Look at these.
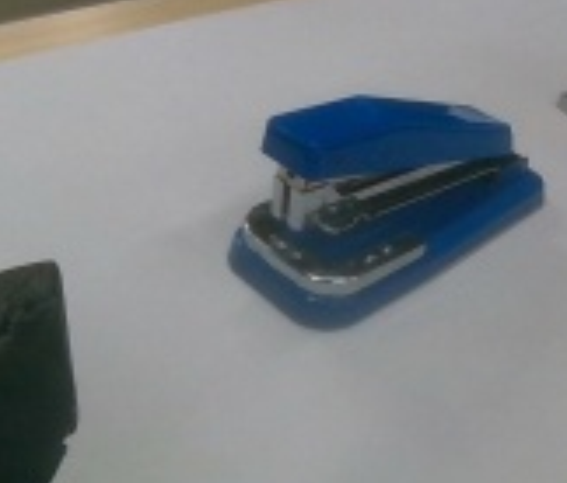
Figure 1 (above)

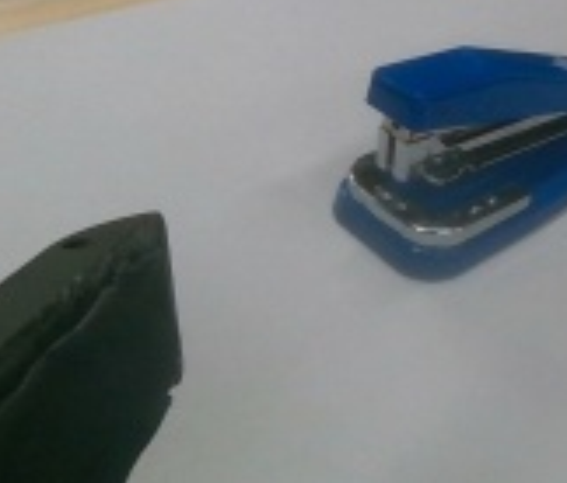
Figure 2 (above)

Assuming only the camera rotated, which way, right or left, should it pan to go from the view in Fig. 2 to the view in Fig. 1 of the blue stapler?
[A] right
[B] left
[A] right
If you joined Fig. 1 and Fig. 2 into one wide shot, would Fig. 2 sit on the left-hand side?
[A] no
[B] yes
[B] yes
